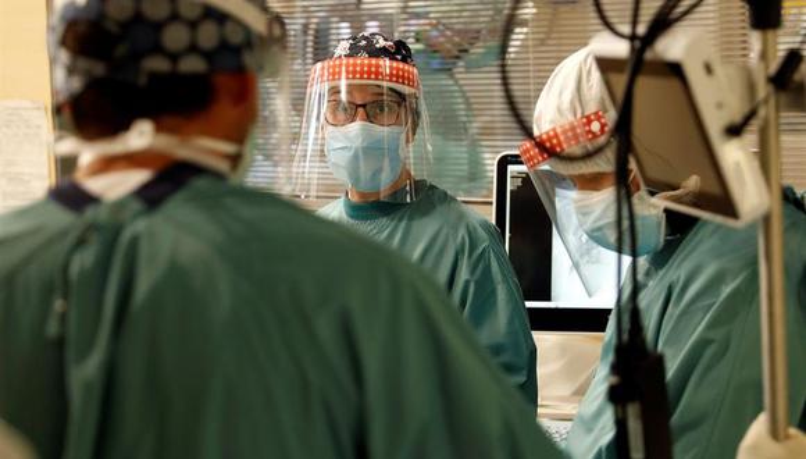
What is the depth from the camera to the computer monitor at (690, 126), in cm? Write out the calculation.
Opposite edges: (664, 35), (741, 226)
Actual size parallel to the image plane ≈ 23.8 cm
Apparent size = sqrt((741 - 664)^2 + (226 - 35)^2) = 206 px
Focal length ≈ 1700 px
Distance from the camera = focal length * actual size / apparent size = 1700 * 23.8 / 206 = 196.4 cm
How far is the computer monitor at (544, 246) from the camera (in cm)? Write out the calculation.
Opposite edges: (516, 152), (582, 332)
Actual size parallel to the image plane ≈ 34.1 cm
Apparent size = sqrt((582 - 516)^2 + (332 - 152)^2) = 192 px
Distance from the camera = focal length * actual size / apparent size = 1700 * 34.1 / 192 = 301.9 cm
